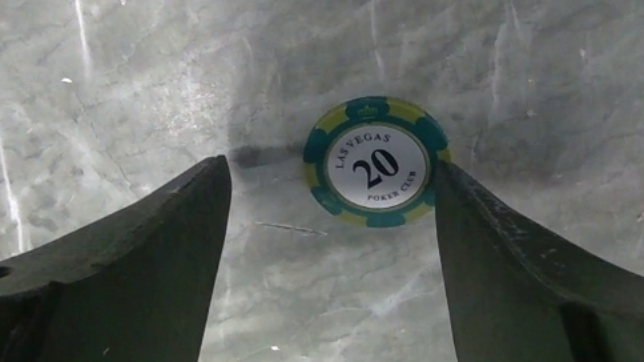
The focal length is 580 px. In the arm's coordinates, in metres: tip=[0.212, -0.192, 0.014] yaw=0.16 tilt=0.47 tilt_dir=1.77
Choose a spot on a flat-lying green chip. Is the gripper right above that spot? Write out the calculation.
Flat-lying green chip: at (375, 163)
Going straight down, the gripper lands at: (331, 163)
Gap right in the image ≈ 0.012 m
Gap up in the image ≈ 0.000 m
Image right, in the arm's axes = (cos(yaw), sin(yaw)) = (cos(0.16), sin(0.16)) = (0.987, 0.159)
Image up, in the arm's axes = (-sin(yaw), cos(yaw)) = (-0.159, 0.987)
Move = gap right × image right + gap up × image up = 0.012 × (0.987, 0.159) + 0.000 × (-0.159, 0.987) = (0.012, 0.002) m
Target = tip + move = (0.212, -0.192) + (0.012, 0.002) = (0.224, -0.190) m
Distance to move = √(0.012² + 0.002²) = 0.012 m
Lined up (within 0.02 m)? 0.012 < 0.02, so yes
